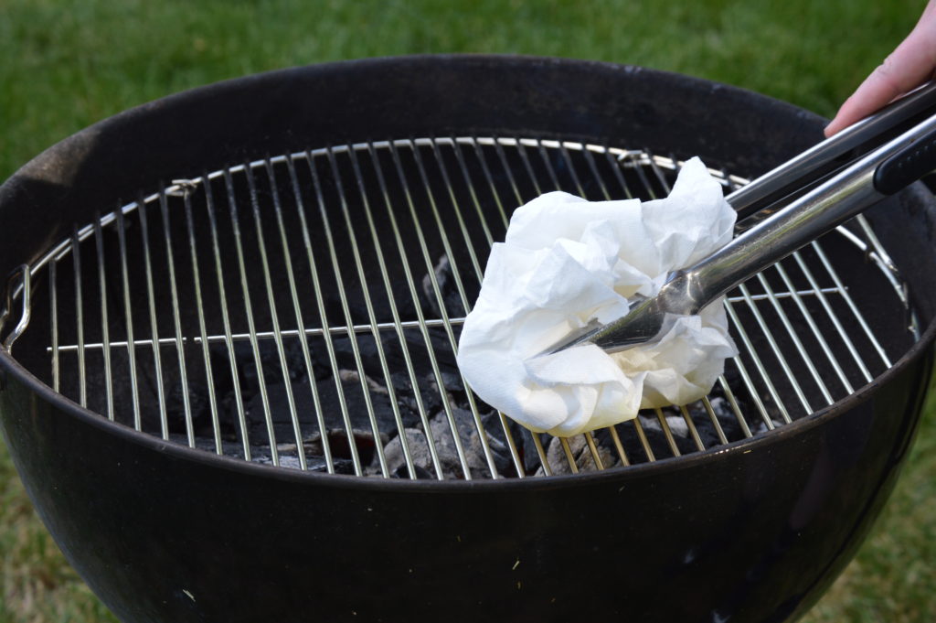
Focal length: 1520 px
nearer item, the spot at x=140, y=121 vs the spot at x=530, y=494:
the spot at x=530, y=494
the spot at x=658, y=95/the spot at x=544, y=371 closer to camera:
the spot at x=544, y=371
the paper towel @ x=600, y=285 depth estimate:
83 cm
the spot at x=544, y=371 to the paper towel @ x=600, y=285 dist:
6 cm
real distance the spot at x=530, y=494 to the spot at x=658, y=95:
46 cm
